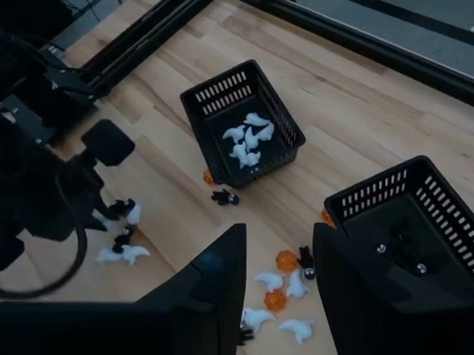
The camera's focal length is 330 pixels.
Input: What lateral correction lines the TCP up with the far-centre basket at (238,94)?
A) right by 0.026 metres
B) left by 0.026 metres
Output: B
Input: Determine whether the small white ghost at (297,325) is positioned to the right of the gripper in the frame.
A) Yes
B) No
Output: A
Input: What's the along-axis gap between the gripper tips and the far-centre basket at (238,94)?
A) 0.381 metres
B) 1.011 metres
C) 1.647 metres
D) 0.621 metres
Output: A
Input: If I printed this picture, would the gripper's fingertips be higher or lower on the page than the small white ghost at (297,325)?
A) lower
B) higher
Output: B
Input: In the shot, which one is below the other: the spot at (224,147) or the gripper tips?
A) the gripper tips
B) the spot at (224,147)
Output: A
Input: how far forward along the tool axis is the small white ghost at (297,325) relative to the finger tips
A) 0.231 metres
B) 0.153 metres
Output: B
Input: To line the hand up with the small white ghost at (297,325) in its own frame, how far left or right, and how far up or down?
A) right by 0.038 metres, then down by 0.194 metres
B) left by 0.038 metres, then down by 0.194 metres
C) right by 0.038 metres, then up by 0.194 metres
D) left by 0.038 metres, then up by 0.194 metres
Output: A
